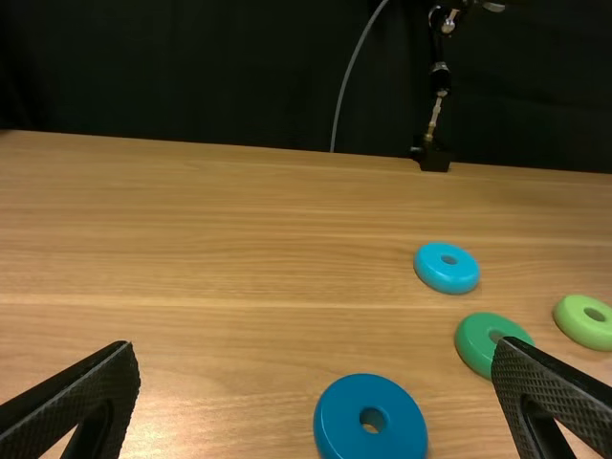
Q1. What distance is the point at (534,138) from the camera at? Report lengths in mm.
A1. It's 736 millimeters away.

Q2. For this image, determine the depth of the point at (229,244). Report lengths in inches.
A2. I'd say 14.7 inches.

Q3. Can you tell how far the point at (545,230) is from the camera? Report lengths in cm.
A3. Roughly 47.2 centimeters.

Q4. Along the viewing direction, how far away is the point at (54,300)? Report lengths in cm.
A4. I'd estimate 28.6 centimeters.

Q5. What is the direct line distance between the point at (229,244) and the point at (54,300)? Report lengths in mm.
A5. approx 152 millimeters

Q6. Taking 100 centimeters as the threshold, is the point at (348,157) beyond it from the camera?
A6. no

